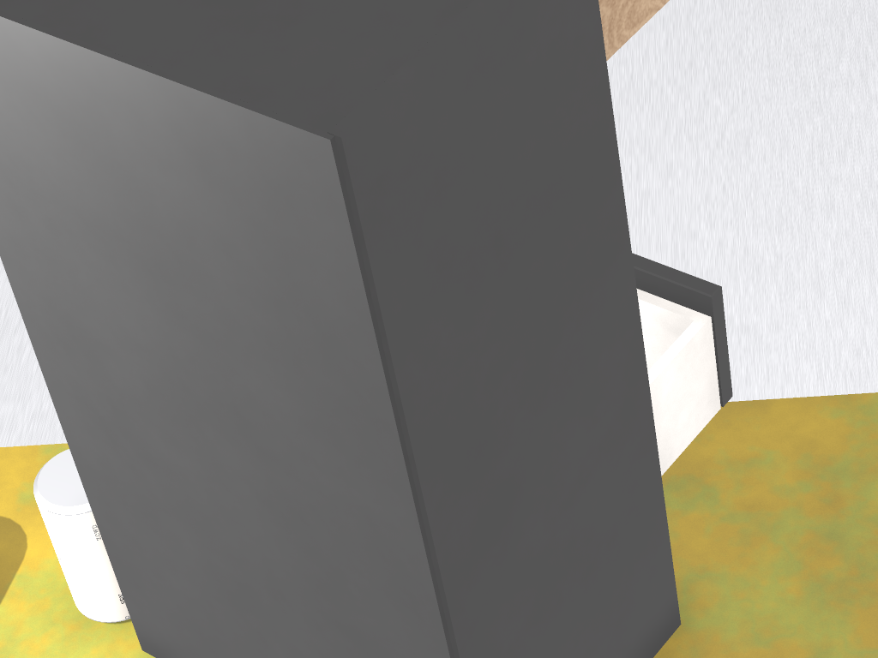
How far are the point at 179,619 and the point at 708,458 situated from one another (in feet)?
1.332

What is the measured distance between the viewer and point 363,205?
4.063 ft

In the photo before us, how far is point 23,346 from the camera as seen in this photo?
10.419ft

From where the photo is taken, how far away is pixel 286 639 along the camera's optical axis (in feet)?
5.235

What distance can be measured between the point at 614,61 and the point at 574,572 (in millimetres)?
1954

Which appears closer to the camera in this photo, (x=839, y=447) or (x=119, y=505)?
(x=119, y=505)

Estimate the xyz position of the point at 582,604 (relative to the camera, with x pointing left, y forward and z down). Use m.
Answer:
(-0.091, 1.573, 0.174)

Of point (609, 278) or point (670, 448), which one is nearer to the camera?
point (609, 278)

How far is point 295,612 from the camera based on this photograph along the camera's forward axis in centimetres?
156.2

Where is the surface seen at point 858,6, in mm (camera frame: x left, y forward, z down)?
(-579, 3433, -445)

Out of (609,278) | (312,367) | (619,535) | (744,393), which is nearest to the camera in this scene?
(312,367)

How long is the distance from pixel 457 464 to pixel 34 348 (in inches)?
12.48

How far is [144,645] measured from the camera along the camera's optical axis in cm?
175.0

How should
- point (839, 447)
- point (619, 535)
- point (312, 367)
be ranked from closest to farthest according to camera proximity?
point (312, 367)
point (619, 535)
point (839, 447)

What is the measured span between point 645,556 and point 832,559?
172 mm

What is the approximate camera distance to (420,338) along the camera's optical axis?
4.332 ft

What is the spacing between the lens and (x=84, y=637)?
1775mm

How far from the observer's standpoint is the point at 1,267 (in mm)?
3299

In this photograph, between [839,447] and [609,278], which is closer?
[609,278]

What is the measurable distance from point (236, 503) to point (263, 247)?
26.0 centimetres

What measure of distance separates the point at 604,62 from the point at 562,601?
36.1cm

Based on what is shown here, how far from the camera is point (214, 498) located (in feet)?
5.026

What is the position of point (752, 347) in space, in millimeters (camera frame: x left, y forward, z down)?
(-374, 2973, 22)
